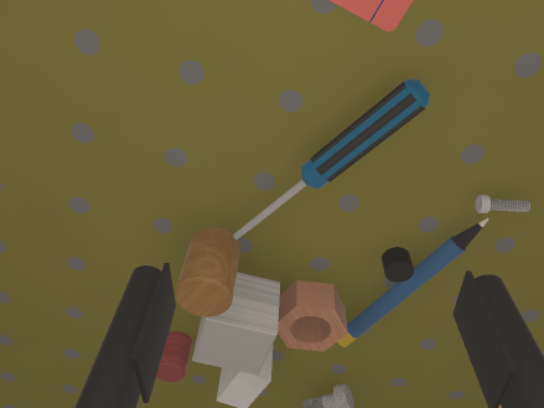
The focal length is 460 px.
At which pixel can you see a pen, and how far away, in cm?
(412, 283), 26.1 cm

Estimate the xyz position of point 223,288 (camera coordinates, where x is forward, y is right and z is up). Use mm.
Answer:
(227, -24, -41)

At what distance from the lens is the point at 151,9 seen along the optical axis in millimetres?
189

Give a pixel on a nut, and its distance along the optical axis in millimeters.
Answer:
(311, 328), 289 millimeters

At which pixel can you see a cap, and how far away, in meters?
[397,264], 0.250 meters

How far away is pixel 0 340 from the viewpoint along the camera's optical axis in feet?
1.076

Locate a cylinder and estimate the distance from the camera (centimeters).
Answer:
(208, 273), 22.7 centimeters

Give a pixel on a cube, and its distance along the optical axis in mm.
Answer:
(242, 328), 245 mm

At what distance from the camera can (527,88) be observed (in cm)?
20.0

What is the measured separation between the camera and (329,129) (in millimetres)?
217

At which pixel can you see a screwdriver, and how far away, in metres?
(355, 141), 0.203 metres

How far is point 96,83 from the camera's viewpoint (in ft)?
0.688

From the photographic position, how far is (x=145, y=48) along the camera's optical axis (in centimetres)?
19.9

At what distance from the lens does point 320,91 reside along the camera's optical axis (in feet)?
0.675

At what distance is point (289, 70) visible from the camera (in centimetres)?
20.1
